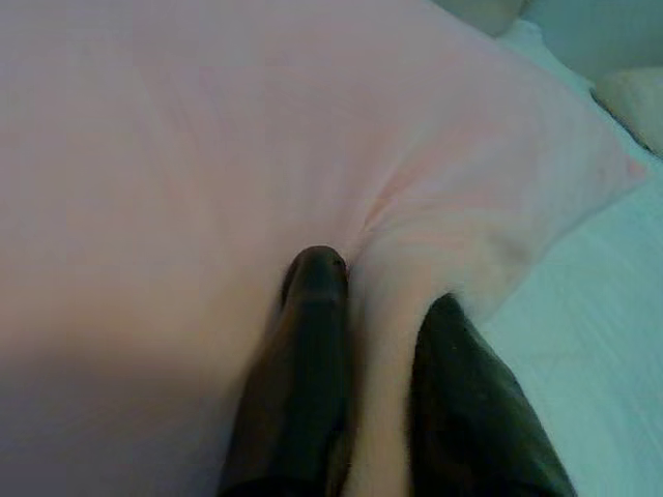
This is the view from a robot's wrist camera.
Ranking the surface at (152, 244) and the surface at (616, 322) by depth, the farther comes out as the surface at (616, 322).
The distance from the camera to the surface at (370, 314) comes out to 3 inches.
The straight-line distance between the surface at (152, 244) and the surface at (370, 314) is 2 inches.
